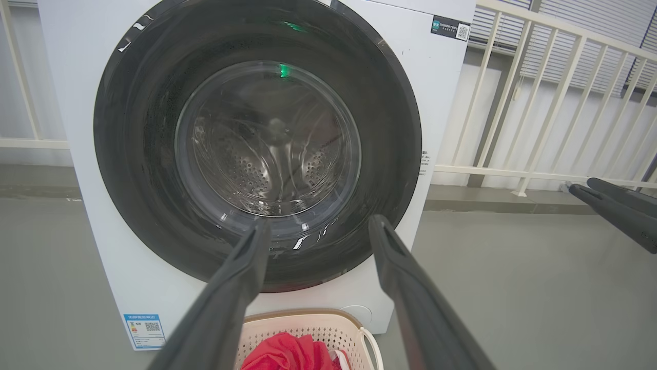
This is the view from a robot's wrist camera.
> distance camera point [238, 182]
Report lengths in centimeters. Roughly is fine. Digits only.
47
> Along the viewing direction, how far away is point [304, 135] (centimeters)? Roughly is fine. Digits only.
44
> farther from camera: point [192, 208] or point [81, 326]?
point [81, 326]
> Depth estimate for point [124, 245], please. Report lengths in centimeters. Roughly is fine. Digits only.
43
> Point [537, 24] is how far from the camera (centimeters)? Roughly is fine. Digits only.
130
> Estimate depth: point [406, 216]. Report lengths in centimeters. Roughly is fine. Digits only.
51
